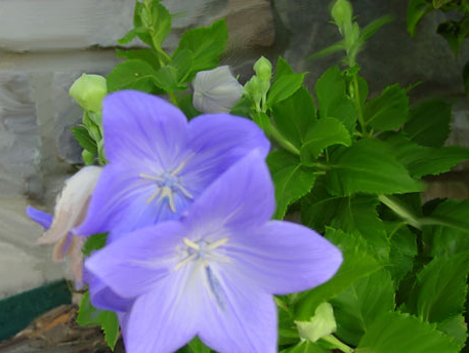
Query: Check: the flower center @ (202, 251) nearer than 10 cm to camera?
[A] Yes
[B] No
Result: B
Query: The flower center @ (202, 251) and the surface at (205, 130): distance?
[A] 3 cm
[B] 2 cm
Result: A
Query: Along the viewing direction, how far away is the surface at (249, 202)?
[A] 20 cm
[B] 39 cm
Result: A
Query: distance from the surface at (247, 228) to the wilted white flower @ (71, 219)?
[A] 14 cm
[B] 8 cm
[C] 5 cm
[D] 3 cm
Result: C
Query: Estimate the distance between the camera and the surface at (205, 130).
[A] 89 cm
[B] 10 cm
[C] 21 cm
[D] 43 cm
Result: C
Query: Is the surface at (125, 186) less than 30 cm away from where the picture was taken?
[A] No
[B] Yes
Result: B
